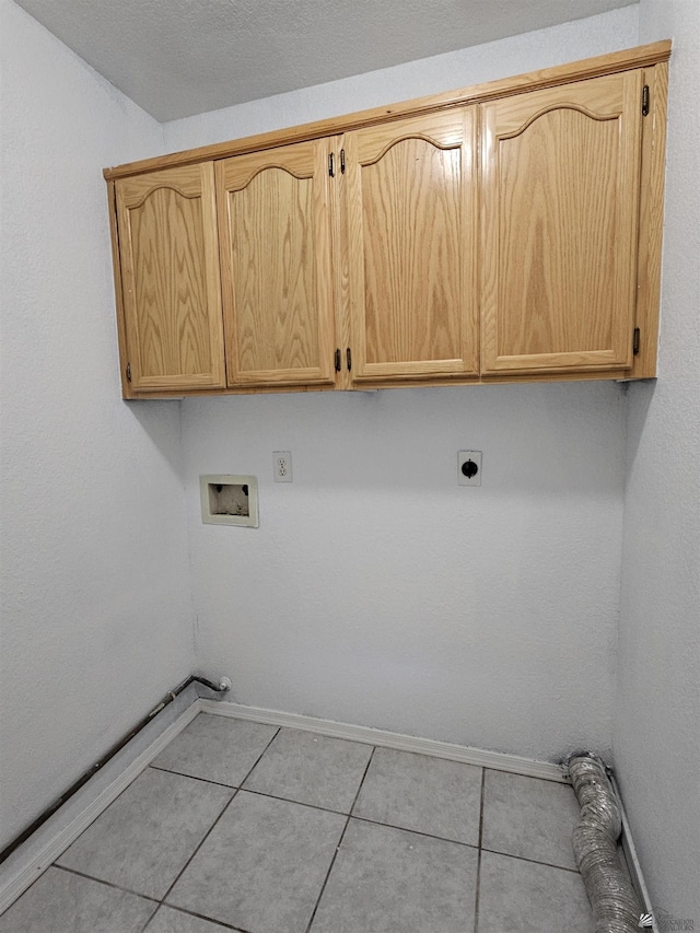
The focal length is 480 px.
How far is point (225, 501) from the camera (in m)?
1.98
